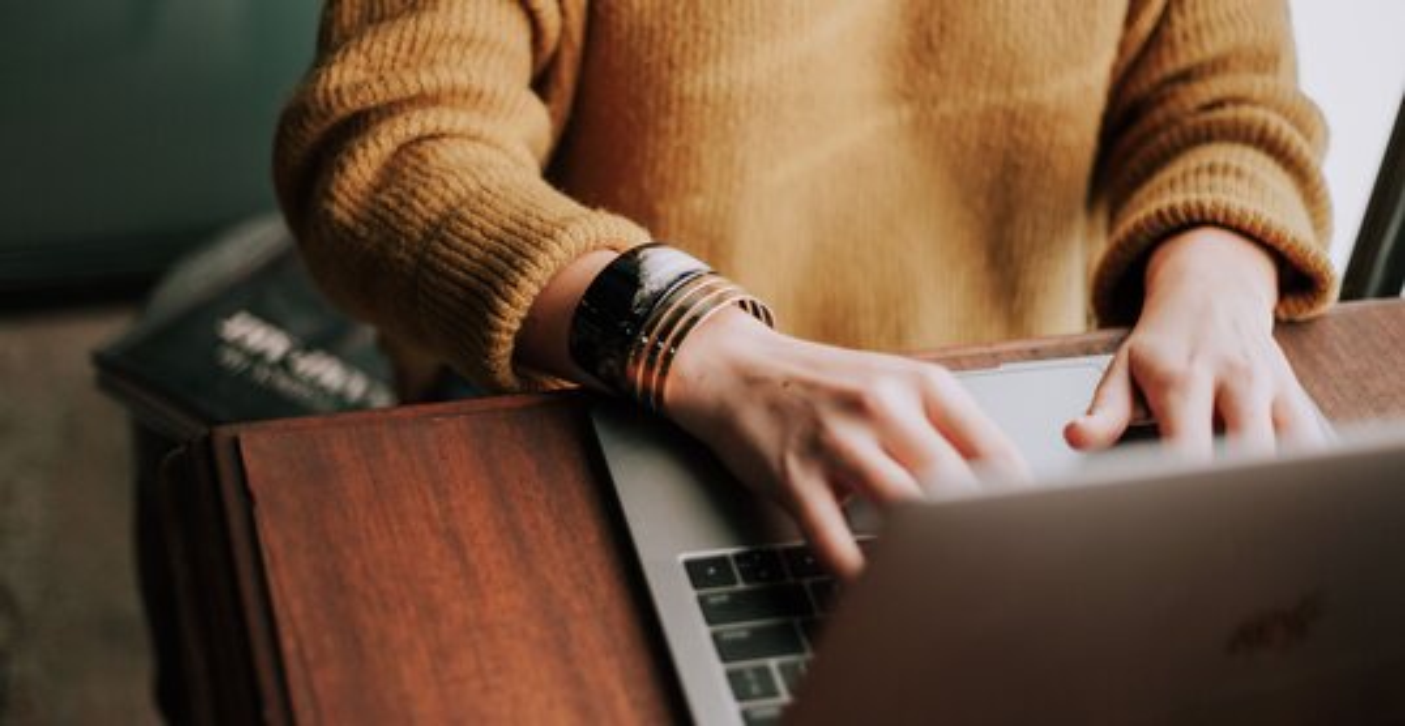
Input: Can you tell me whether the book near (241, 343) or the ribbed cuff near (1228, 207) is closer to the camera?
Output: ribbed cuff
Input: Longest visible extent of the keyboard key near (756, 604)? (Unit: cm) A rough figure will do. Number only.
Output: 4
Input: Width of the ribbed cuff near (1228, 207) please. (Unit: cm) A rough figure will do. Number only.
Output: 10
